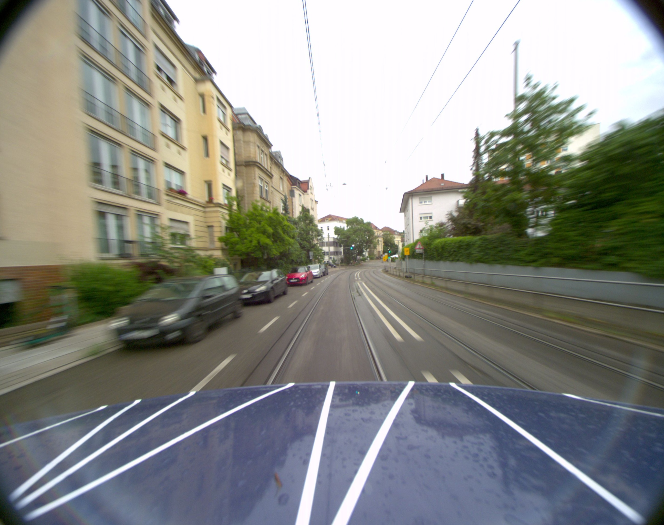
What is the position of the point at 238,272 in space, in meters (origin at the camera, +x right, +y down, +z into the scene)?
(-7.34, 0.55, 18.10)

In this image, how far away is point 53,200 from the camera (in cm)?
881

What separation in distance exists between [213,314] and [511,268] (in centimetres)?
1218

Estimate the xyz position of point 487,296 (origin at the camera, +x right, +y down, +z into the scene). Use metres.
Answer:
(6.24, 1.26, 9.41)

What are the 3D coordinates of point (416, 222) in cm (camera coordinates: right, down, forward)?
(1466, -750, 4097)

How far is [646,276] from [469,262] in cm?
832

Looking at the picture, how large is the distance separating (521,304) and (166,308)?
32.7 ft

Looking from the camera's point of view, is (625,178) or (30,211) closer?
(625,178)

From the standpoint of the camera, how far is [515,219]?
1035cm

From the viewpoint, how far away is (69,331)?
5.78 m

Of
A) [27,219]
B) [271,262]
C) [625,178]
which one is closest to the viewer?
[625,178]

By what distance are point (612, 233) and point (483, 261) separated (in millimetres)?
6025

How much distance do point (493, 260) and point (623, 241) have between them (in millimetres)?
5591

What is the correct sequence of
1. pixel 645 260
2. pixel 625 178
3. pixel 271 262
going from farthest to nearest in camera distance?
pixel 271 262 → pixel 625 178 → pixel 645 260

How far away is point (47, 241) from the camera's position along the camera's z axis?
28.3 feet

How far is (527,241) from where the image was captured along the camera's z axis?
9.86 m

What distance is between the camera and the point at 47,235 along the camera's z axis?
8.61 metres

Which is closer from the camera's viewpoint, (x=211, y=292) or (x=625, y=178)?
(x=211, y=292)

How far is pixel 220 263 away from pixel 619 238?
18.8m

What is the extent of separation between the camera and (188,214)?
54.0ft

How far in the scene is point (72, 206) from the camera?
28.9 feet

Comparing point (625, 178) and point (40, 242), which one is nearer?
point (625, 178)

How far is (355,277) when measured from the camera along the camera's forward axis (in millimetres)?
24167
